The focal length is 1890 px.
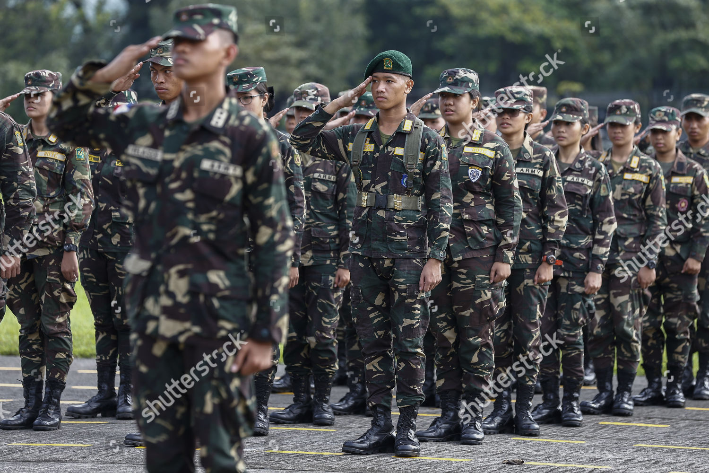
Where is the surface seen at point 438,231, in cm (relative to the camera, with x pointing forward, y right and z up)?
(1230, 55, 3)

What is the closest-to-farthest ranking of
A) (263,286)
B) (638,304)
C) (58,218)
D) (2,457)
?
(263,286)
(2,457)
(58,218)
(638,304)

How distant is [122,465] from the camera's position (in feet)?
37.6

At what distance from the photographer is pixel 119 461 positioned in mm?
11648

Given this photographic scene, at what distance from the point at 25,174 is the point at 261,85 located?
1982mm

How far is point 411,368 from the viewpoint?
12.5 meters

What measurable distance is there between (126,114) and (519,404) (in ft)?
23.7

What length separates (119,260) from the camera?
14.3 m

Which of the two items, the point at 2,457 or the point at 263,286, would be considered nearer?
the point at 263,286

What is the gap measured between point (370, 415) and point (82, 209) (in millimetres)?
3251

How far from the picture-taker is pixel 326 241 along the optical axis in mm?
15562

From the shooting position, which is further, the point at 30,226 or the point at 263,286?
the point at 30,226

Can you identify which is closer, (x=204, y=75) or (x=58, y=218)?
(x=204, y=75)

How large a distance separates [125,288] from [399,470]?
3.96 m

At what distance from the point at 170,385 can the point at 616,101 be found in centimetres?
1051

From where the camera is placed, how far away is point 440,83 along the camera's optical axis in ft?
46.3

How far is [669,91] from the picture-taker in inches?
2682

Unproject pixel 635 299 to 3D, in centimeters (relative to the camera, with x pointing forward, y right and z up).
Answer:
(1708, 253, -56)

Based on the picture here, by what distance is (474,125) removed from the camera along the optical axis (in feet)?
45.8

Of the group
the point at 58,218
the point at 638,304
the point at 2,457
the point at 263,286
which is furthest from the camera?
the point at 638,304

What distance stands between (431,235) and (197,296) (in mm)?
5072

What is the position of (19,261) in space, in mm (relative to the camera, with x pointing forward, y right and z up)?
(13414, -2372, -179)

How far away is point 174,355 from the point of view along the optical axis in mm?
7586
